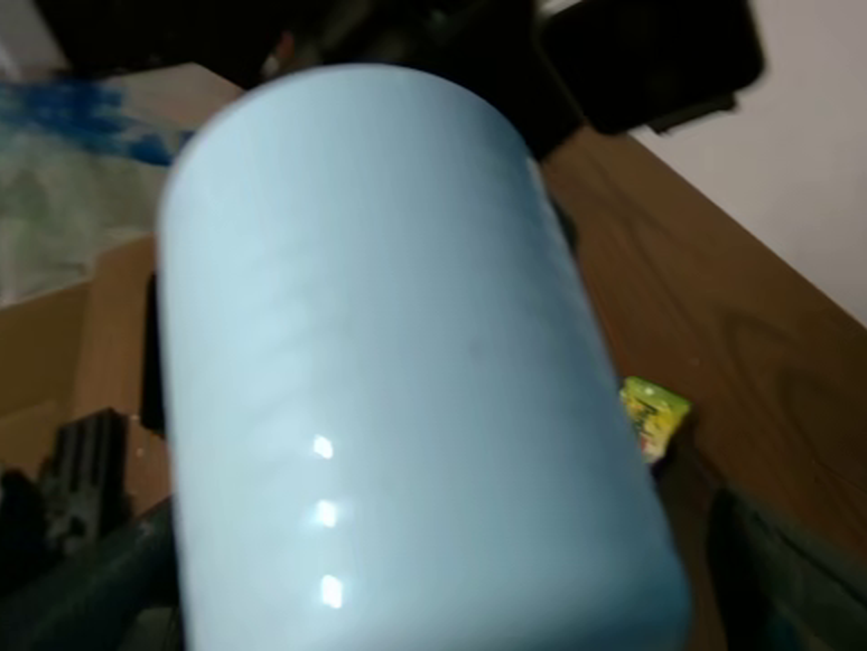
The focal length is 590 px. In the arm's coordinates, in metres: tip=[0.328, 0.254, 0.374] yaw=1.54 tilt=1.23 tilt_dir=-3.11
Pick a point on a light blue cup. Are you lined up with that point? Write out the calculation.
Light blue cup: pixel (421, 507)
Going straight down, the gripper lands at: (460, 538)
Offset right in the picture ≈ 0.001 m
Offset up in the picture ≈ -0.013 m, after correcting for the viewing angle (in raw pixels, the point is above the landing spot)
Picture right, in the arm's axes = (cos(yaw), sin(yaw)) = (cos(1.54), sin(1.54)) = (0.031, 1.000)
Picture up, in the arm's axes = (-sin(yaw), cos(yaw)) = (-1.000, 0.031)
Move = offset right * picture right + offset up * picture up = 0.001 * (0.031, 1.000) + (-0.013) * (-1.000, 0.031) = (0.013, 0.001) m
Target = tip + move = (0.328, 0.254) + (0.013, 0.001) = (0.341, 0.255) m
Distance to move = sqrt(0.013^2 + 0.001^2) = 0.013 m
Lined up (within 0.02 m)? 0.013 < 0.02, so yes
